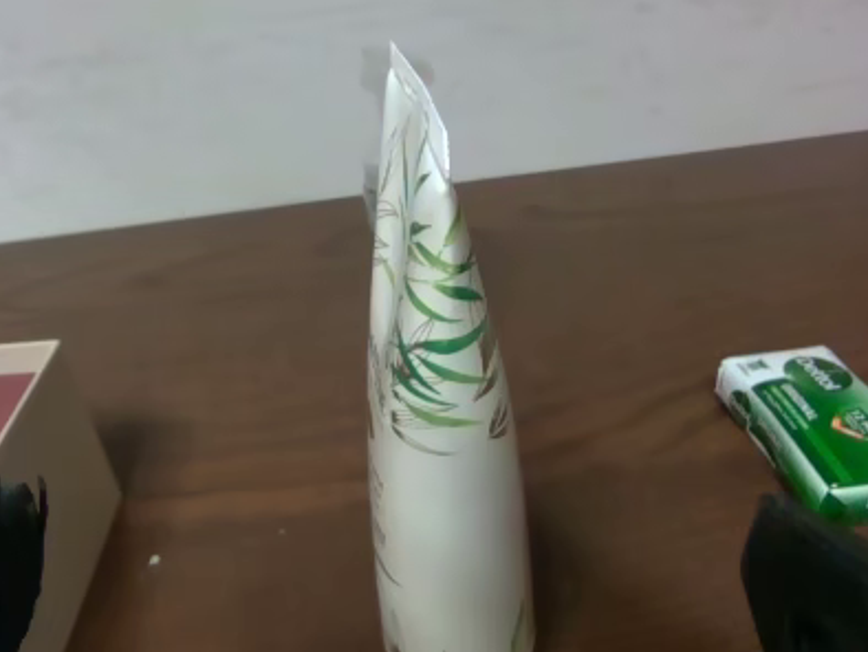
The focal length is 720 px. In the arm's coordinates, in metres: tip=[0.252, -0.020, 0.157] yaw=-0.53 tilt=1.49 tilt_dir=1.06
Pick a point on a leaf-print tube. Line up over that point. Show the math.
Leaf-print tube: at (443, 452)
Spot straight below the gripper: below the picture
Offset right in the picture ≈ 0.006 m
Offset up in the picture ≈ 0.066 m
Picture right, in the arm's axes = (cos(yaw), sin(yaw)) = (cos(-0.53), sin(-0.53)) = (0.863, -0.506)
Picture up, in the arm's axes = (-sin(yaw), cos(yaw)) = (0.506, 0.863)
Move = offset right × picture right + offset up × picture up = 0.006 × (0.863, -0.506) + 0.066 × (0.506, 0.863) = (0.039, 0.054) m
New position = tip + move = (0.252, -0.020) + (0.039, 0.054) = (0.291, 0.034) m
Length of the move = √(0.039² + 0.054²) = 0.067 m
Lined up before the move (within 0.02 m)? 0.067 ≥ 0.02, so no
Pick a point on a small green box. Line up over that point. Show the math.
Small green box: at (864, 468)
Spot straight below the gripper: below the picture
Offset right in the picture ≈ 0.164 m
Offset up in the picture ≈ 0.142 m
Picture right, in the arm's axes = (cos(yaw), sin(yaw)) = (cos(-0.53), sin(-0.53)) = (0.863, -0.506)
Picture up, in the arm's axes = (-sin(yaw), cos(yaw)) = (0.506, 0.863)
Move = offset right × picture right + offset up × picture up = 0.164 × (0.863, -0.506) + 0.142 × (0.506, 0.863) = (0.213, 0.040) m
New position = tip + move = (0.252, -0.020) + (0.213, 0.040) = (0.465, 0.020) m
Length of the move = √(0.213² + 0.040²) = 0.217 m
Lined up before the move (within 0.02 m)? 0.217 ≥ 0.02, so no
